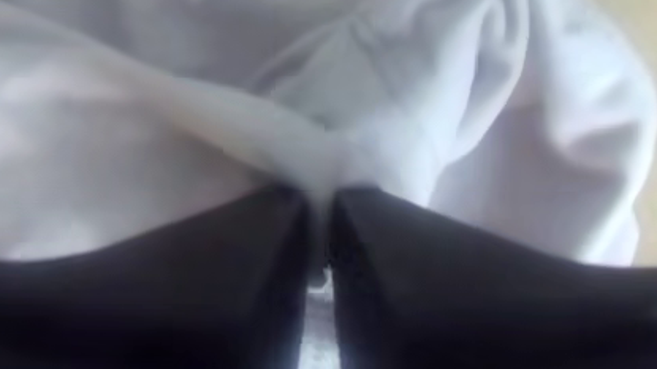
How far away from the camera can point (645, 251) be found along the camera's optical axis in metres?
0.143

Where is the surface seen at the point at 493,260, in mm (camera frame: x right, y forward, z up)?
(18, 58, -9)

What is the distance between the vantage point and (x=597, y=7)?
0.506 ft

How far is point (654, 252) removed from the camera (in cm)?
14.3

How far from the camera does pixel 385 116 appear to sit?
0.123 meters

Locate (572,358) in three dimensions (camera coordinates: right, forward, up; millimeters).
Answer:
(21, 43, -16)

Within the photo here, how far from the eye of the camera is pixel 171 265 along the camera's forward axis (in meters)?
0.057

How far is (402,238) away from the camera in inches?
2.66

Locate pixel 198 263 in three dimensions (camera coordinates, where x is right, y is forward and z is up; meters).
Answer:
(-0.014, 0.059, -0.009)

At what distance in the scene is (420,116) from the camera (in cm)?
12.3

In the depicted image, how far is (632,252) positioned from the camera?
142 millimetres

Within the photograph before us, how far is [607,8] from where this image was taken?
0.502ft
